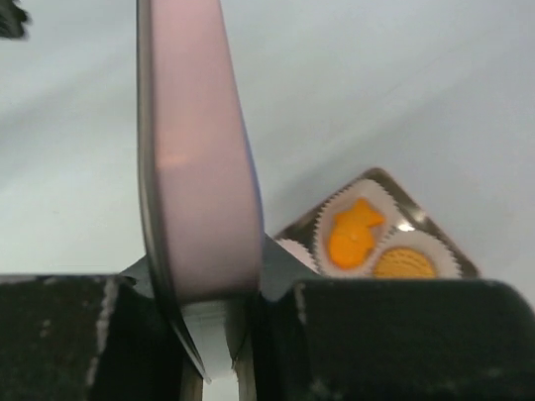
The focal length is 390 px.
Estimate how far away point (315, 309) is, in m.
0.032
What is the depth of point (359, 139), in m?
0.380
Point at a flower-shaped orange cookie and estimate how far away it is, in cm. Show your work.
Position in the image: (351, 242)
Edges: (339, 266), (367, 200)
Size in the image = sqrt((367 - 339)**2 + (266 - 200)**2) = 72 px
True size ~ 6.2 cm
Distance from the camera = focal length * true size / size in the image = 390 * 6.2 / 72 = 33.6 cm
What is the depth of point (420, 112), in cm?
37.9
